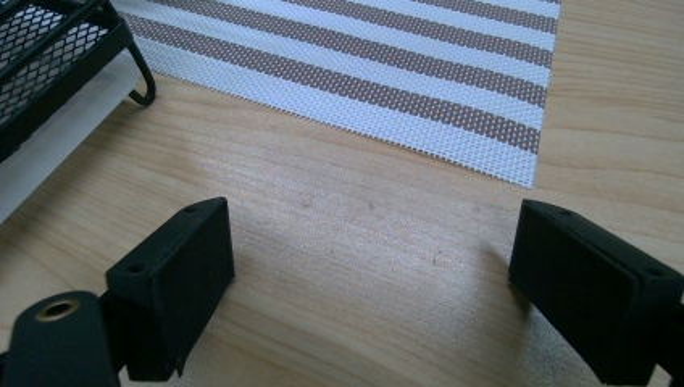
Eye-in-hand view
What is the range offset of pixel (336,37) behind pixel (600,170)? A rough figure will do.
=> 3 cm.
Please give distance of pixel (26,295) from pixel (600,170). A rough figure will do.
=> 18 cm.
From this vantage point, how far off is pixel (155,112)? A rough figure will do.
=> 13 cm.
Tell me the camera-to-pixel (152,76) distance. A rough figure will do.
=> 13 cm.
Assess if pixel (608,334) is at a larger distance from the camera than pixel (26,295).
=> No.
